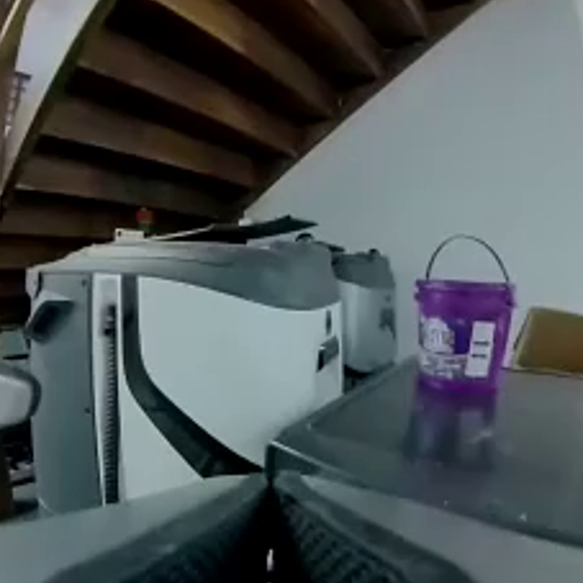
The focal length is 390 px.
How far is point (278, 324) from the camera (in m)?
0.65
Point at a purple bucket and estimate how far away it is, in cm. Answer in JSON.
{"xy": [461, 314], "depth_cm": 54.8}
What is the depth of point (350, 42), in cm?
138.1
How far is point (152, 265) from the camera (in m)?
0.66
